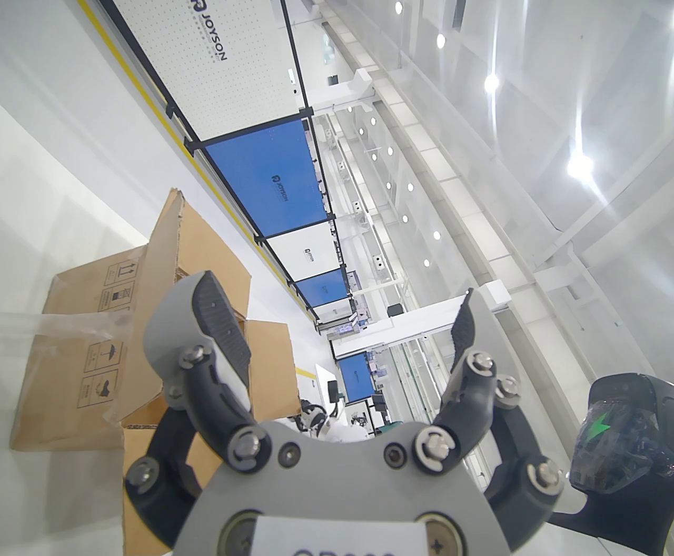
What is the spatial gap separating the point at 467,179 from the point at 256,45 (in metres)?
5.903

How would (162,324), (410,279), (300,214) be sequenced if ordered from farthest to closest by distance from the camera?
(410,279)
(300,214)
(162,324)

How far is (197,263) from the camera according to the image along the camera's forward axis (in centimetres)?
45.1

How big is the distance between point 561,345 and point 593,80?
4.647 metres

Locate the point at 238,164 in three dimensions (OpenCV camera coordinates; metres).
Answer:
(-1.058, -1.163, 2.526)

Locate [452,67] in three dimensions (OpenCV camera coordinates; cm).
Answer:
(250.0, -481.3, 546.5)

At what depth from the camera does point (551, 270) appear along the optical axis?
502.1 centimetres

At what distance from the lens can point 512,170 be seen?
507.5 centimetres

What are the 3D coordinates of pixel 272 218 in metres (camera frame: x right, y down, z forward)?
(-0.901, -0.778, 3.264)

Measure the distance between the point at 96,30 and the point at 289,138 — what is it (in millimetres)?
1508

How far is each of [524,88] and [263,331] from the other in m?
6.101

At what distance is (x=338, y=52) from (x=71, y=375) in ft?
34.238

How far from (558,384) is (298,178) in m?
5.969

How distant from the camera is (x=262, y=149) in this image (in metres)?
2.464

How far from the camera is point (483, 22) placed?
4358 millimetres

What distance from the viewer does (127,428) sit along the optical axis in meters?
0.244

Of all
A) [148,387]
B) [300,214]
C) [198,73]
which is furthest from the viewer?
[300,214]

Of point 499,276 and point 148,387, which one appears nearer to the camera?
point 148,387

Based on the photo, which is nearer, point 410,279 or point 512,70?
point 512,70

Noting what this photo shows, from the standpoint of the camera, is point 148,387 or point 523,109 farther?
point 523,109

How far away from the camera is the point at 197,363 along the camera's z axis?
0.077 metres

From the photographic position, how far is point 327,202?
130.90 inches

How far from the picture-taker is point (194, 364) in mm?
76
